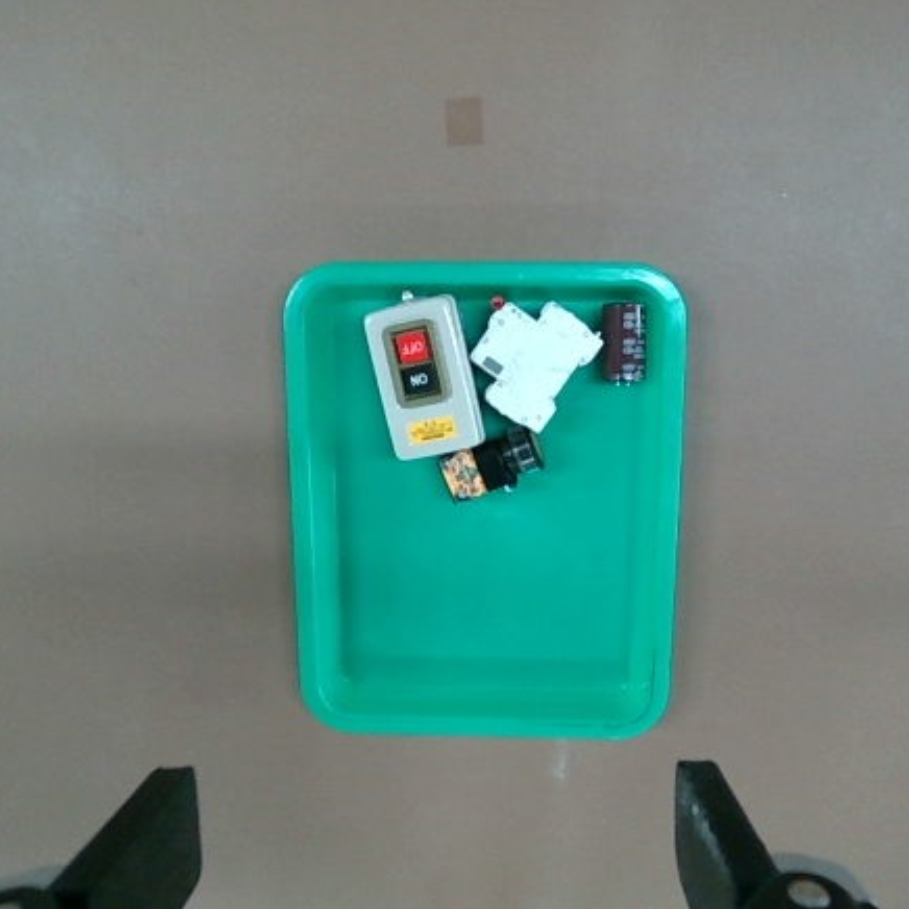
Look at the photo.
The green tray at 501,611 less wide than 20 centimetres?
Nope
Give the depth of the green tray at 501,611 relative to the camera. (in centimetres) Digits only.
59.3
